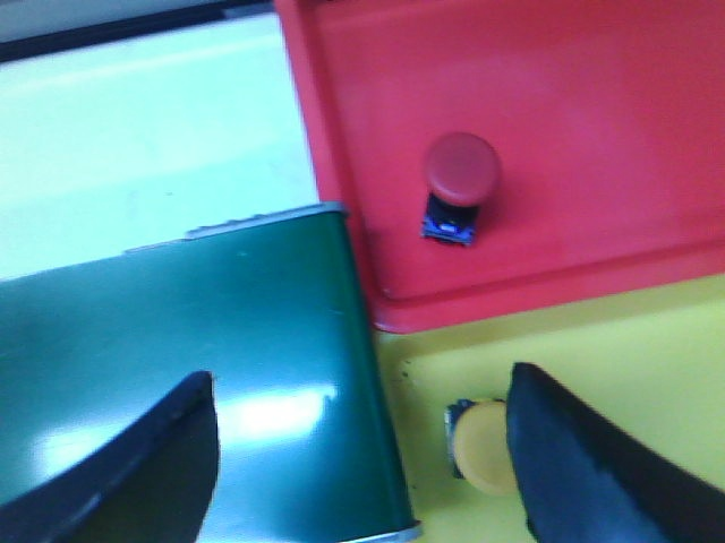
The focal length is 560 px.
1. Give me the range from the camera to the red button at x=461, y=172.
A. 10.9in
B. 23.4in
A. 10.9in
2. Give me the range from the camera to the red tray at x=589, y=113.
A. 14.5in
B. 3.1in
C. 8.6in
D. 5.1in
A. 14.5in
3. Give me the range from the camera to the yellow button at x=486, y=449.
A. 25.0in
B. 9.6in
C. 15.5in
B. 9.6in
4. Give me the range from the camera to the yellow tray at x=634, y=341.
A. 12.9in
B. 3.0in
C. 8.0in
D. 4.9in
A. 12.9in
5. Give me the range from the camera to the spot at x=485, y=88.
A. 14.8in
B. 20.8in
A. 14.8in
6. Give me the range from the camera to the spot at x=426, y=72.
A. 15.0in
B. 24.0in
A. 15.0in
